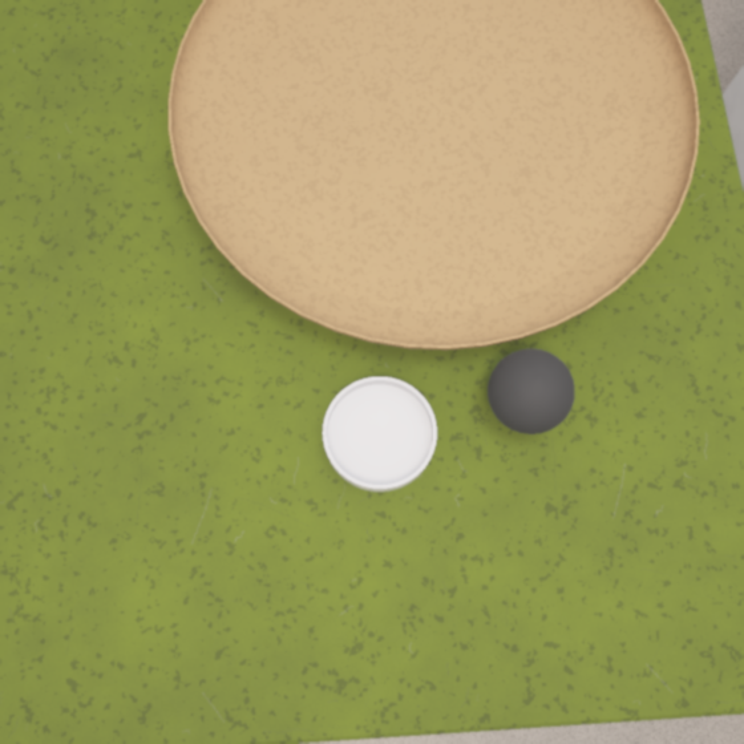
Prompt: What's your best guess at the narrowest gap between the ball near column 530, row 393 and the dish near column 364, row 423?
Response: 1 inch

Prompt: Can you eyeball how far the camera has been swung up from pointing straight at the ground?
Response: 16°

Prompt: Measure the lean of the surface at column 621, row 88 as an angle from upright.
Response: 90°

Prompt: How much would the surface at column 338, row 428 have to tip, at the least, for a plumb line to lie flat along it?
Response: 90°

